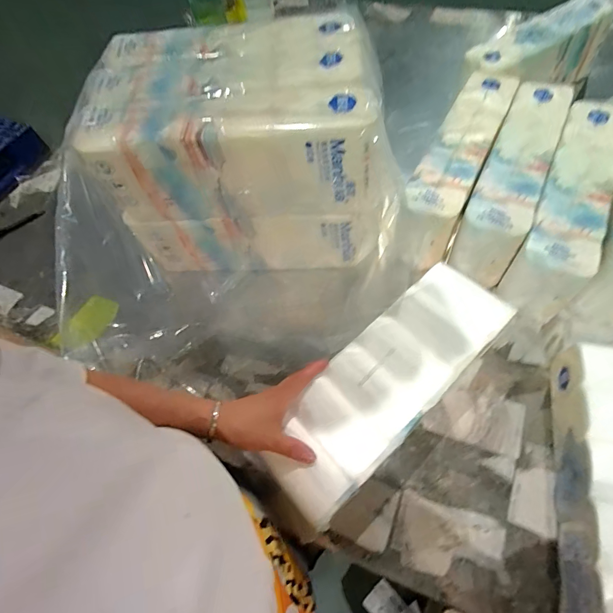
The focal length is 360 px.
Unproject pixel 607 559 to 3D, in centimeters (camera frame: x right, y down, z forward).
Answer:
(30.0, 25.2, 32.6)

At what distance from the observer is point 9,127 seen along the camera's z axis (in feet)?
6.64

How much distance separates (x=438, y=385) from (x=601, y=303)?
0.30m

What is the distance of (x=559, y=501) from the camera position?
0.41m

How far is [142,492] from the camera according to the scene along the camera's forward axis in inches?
9.07

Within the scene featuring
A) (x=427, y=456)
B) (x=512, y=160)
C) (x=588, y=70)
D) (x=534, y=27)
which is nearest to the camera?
(x=427, y=456)

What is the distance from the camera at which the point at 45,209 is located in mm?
801

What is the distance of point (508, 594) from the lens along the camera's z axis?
0.39 metres

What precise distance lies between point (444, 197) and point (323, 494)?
17.68 inches

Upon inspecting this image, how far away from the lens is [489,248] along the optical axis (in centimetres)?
52.5

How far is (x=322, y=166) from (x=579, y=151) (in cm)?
42.4

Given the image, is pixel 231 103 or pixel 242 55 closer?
pixel 231 103

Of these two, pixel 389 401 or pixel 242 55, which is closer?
pixel 389 401

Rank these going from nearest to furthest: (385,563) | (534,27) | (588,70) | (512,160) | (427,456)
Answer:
(385,563)
(427,456)
(512,160)
(534,27)
(588,70)

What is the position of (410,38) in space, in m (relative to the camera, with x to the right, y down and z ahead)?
(0.302, -0.765, 1.035)

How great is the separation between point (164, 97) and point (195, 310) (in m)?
0.31

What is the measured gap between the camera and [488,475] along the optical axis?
1.490 feet

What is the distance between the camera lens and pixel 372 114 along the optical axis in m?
0.44

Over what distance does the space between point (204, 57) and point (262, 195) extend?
21.8 cm

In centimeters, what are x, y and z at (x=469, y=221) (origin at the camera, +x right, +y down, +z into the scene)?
(23.9, -12.2, 51.0)

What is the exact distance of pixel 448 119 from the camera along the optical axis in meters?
0.63

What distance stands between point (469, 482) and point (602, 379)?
208 millimetres
